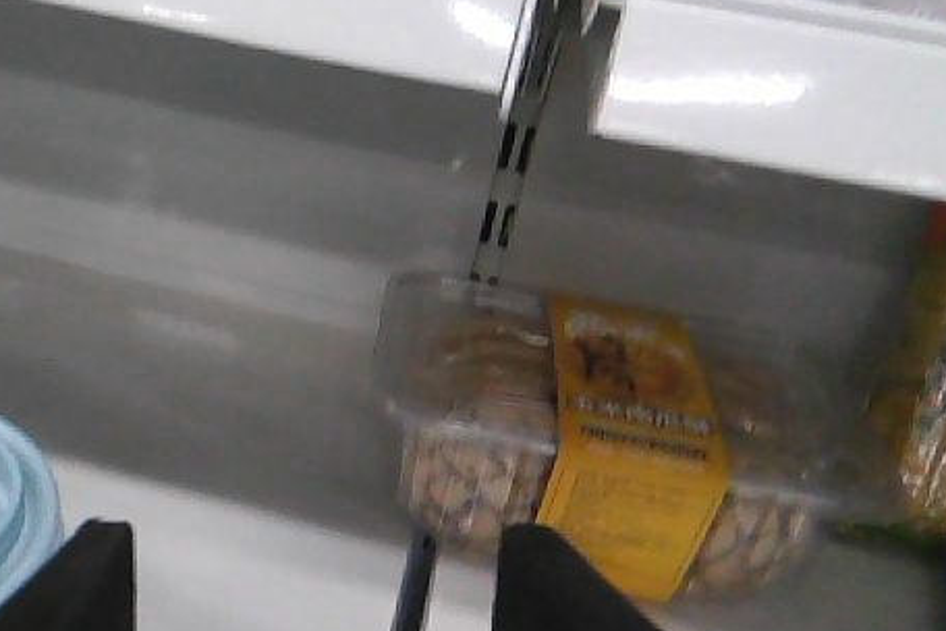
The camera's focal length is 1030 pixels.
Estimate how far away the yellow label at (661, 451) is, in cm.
45.6
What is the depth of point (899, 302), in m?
0.594
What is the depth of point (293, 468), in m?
0.561
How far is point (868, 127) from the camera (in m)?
0.215
